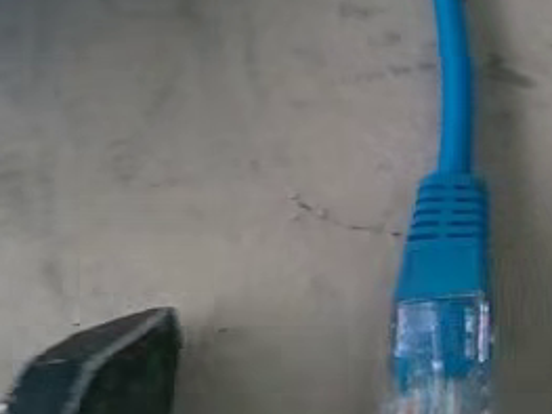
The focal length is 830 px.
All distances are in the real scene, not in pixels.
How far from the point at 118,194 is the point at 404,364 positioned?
0.05 meters

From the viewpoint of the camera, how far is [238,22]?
0.13 meters

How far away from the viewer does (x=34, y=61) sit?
0.13 m

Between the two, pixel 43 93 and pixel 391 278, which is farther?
pixel 43 93

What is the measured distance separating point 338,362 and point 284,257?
17 millimetres

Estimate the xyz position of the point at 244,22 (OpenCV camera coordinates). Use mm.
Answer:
(-5, -28, 132)

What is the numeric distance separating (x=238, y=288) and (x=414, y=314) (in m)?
0.02

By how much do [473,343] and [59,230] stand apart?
5.8 cm

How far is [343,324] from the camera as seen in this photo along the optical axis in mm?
102

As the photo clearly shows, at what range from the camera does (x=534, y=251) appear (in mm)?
106

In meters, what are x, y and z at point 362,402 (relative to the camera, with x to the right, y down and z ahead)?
(0.010, 0.023, 0.096)

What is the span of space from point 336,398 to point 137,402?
2.3cm

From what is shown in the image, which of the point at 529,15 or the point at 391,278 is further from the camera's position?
the point at 529,15

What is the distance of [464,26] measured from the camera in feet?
0.41

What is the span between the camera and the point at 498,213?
4.32 inches

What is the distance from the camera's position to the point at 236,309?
10.5cm

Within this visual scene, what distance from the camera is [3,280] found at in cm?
11.2

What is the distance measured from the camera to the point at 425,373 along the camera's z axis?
9.3 centimetres

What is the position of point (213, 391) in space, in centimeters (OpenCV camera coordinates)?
(-0.8, 2.2, 10.0)

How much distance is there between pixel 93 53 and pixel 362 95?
0.04m
